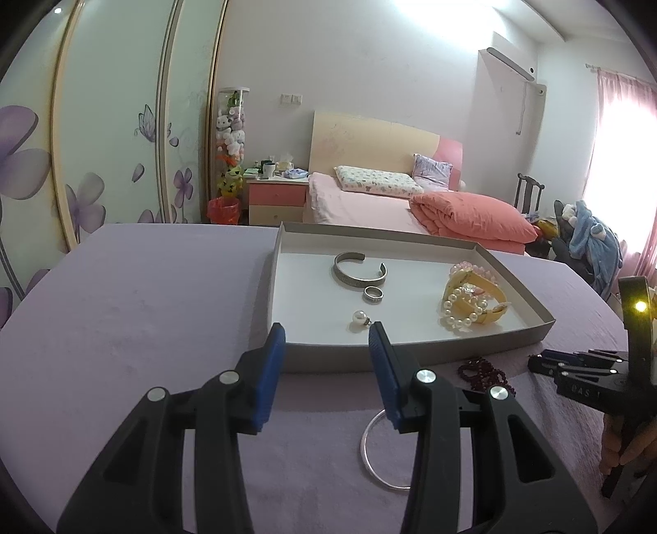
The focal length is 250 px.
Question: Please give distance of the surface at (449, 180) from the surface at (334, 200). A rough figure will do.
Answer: Roughly 4 ft.

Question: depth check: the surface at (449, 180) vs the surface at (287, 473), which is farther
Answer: The surface at (449, 180), I'd say.

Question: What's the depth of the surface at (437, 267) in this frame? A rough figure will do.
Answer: Somewhere near 1 ft.

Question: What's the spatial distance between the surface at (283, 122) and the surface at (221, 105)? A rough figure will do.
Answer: Somewhere around 2 ft.

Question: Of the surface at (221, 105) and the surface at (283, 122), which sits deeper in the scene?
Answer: The farther one is the surface at (283, 122).

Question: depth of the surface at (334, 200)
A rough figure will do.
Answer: Somewhere near 5 ft.

